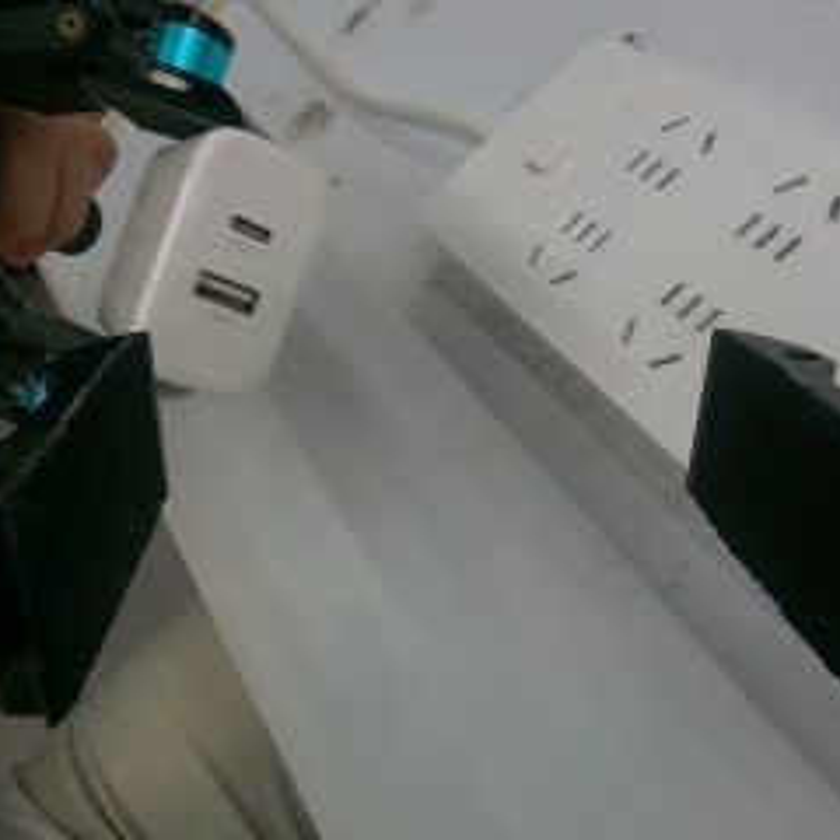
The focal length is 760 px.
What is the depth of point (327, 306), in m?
0.310
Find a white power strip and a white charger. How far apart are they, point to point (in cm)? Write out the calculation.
White power strip: pixel (663, 218), depth: about 20.4 cm
White charger: pixel (215, 250), depth: about 13.8 cm
Difference across the image: about 11.0 cm
Depth difference = 20.4 - 13.8 = 6.6 cm
Distance = sqrt(difference across the image^2 + depth difference^2) = sqrt(11.0^2 + 6.6^2) = 12.8 cm
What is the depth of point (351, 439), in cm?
27.2
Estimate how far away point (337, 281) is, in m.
0.314
